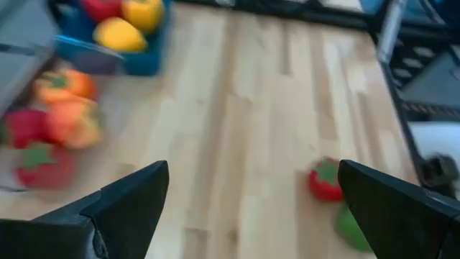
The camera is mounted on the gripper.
the move, not forward, that aims the claw at the blue basket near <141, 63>, in centimeters? Answer in a sentence.
=> Before approaching the blue basket, the arm must first move 18.5 centimetres left and 2.7 centimetres up.
left or right to line up w/ the red tomato near <45, 172>? Answer in a sentence.
=> Horizontally, the red tomato near <45, 172> is offset from the gripper to the left.
What's the along-axis gap between the gripper tips and the red tomato near <45, 172>, in centimeters? Answer in a sentence.
=> Projected onto the approach axis, the distance from the fingertips to the red tomato near <45, 172> comes to 16.6 centimetres.
Approach-axis distance from fingertips to the blue basket, please. Report lengths in centimeters. Answer in a sentence.
=> The remaining forward travel before the fingers are even with the blue basket is 36.4 centimetres.
